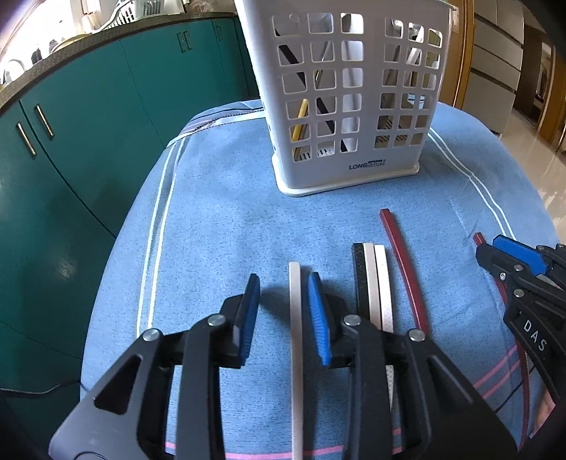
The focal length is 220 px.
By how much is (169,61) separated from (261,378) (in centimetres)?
96.8

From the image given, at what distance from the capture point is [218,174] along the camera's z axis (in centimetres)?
20.2

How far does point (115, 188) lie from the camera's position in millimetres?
478

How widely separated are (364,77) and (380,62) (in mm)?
15

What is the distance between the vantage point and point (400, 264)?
0.126m

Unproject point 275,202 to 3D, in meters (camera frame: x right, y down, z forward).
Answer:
(-0.006, -0.019, 0.173)

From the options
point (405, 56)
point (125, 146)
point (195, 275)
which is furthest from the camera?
point (125, 146)

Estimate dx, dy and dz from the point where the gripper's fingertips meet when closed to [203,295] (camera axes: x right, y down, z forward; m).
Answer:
(-0.052, 0.011, 0.001)

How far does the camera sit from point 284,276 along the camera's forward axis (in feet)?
0.442

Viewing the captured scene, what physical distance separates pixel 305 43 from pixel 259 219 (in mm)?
124

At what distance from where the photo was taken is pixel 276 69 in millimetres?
94

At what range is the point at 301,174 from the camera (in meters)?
0.161

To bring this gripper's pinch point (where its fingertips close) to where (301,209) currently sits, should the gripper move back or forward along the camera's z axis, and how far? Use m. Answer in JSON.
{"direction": "forward", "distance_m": 0.036}

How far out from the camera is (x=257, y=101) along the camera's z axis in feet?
0.975

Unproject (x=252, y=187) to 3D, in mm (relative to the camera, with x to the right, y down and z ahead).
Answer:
(-26, -34, 187)

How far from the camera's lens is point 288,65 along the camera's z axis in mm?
94

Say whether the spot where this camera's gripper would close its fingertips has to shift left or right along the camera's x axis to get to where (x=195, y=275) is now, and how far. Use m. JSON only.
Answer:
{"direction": "left", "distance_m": 0.061}

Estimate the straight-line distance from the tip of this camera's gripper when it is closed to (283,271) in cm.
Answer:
0.9

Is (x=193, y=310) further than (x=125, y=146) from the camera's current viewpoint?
No

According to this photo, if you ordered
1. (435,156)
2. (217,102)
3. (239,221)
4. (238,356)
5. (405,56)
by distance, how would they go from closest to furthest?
(238,356)
(405,56)
(239,221)
(435,156)
(217,102)

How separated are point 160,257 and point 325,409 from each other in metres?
0.156

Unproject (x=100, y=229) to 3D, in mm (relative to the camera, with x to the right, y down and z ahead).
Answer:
(-486, 10, 431)

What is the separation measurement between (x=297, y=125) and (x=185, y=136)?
20.3 centimetres

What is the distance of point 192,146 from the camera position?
9.50 inches

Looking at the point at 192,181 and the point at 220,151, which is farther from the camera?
the point at 220,151

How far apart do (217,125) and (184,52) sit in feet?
2.612

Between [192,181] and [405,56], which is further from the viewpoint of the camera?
[192,181]
